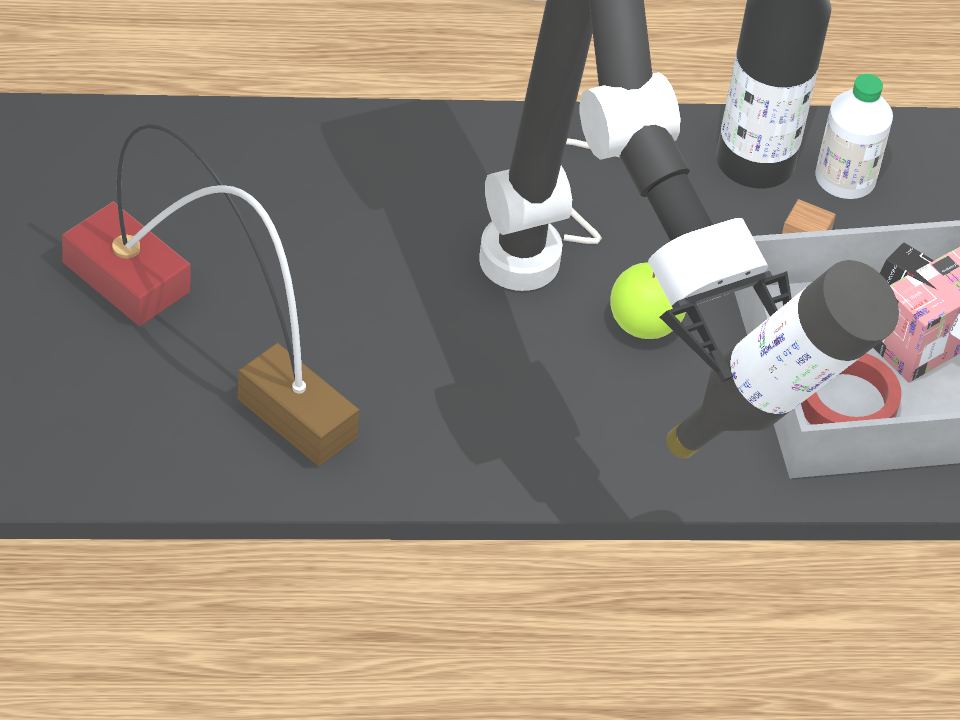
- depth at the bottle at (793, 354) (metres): 2.74
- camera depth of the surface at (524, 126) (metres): 3.18
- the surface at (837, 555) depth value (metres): 4.29
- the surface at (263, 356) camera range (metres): 3.20
